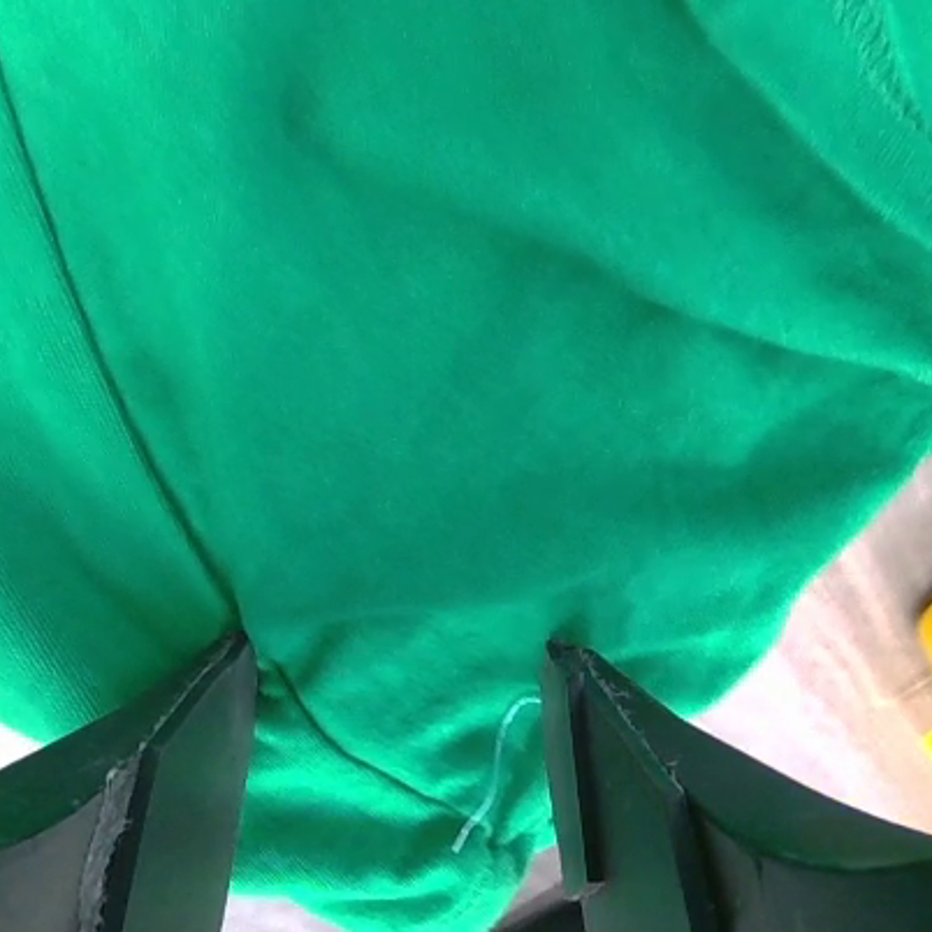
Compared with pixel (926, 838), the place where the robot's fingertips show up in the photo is higher.
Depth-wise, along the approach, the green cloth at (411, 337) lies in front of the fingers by 0.02 meters.
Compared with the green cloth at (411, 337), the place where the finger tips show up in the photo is lower.
